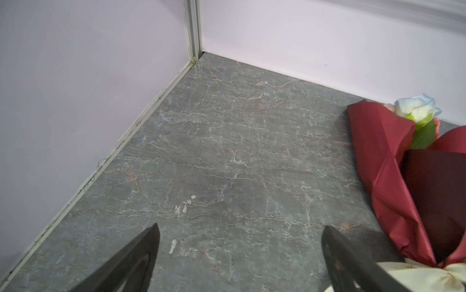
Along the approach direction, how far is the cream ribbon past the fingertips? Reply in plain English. Something like 3.4 cm.
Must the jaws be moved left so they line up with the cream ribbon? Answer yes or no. No.
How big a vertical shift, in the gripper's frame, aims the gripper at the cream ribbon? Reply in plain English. Moving 11.4 cm down aligns it.
